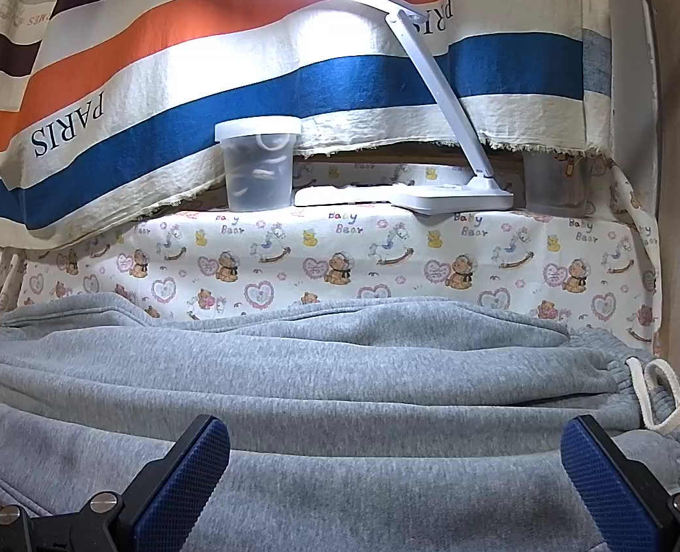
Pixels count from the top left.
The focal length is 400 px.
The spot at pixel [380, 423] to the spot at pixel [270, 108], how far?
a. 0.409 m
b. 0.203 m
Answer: a
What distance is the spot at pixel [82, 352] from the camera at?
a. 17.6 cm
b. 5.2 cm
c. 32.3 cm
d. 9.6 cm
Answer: c
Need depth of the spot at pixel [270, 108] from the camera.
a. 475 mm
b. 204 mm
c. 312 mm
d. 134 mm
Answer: a
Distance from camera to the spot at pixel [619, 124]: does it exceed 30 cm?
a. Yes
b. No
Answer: a
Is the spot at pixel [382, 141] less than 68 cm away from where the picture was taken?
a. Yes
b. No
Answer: a
